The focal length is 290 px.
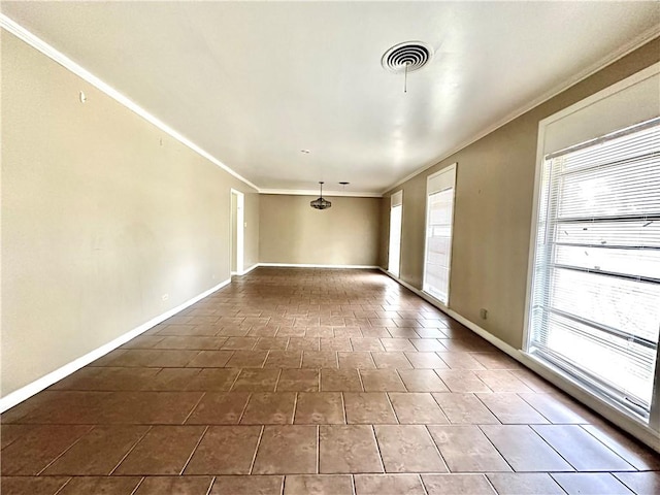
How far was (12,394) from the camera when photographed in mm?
1929

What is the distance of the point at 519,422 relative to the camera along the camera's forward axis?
1.91m

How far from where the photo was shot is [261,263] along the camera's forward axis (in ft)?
31.8

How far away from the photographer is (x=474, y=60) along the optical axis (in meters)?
2.07

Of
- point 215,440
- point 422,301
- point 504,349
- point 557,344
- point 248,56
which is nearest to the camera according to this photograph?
point 215,440

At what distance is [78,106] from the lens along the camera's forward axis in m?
2.38

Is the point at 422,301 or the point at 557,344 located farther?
the point at 422,301

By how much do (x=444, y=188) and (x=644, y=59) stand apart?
2.92m

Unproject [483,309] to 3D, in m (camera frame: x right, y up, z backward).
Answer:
(1.85, -0.75, -3.48)

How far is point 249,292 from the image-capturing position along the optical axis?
566 centimetres

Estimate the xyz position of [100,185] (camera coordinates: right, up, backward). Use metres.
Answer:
(-2.10, 0.57, -2.64)

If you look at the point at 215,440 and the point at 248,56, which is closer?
the point at 215,440

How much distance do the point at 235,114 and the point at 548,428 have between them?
3827 millimetres

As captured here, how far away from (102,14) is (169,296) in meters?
3.14

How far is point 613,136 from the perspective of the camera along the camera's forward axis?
200 cm

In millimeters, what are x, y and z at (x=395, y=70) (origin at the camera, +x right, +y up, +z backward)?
(504, 1360, -2215)

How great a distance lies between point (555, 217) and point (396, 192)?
213 inches

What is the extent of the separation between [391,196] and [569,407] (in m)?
6.75

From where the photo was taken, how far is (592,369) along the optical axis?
7.06 feet

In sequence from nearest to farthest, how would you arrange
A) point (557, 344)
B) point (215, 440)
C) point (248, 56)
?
point (215, 440), point (248, 56), point (557, 344)

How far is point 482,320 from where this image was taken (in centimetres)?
350

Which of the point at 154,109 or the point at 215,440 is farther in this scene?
the point at 154,109

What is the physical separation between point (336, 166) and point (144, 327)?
4.15 metres
